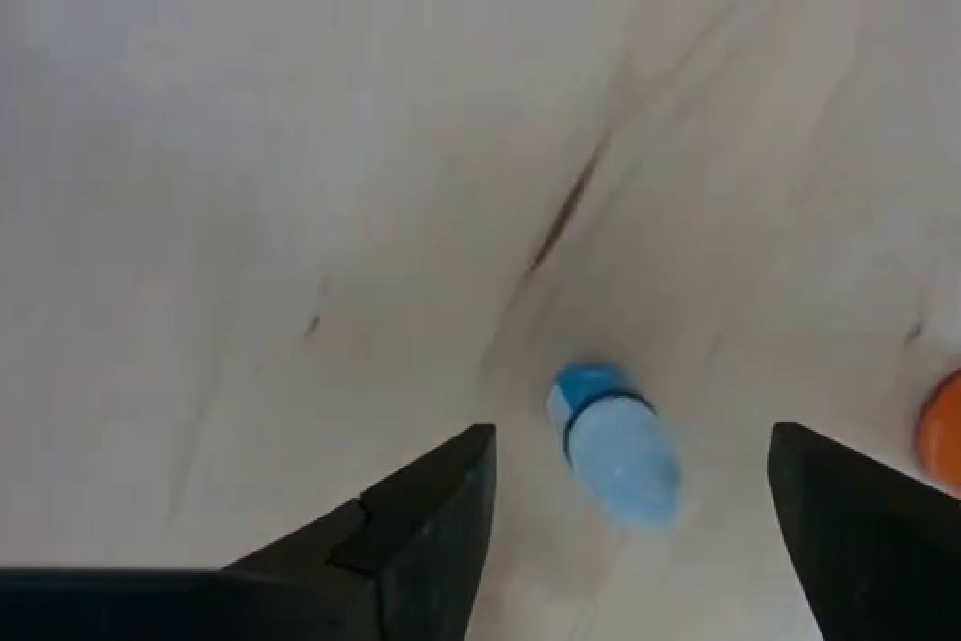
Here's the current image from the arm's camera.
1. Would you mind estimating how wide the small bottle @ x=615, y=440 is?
18 millimeters
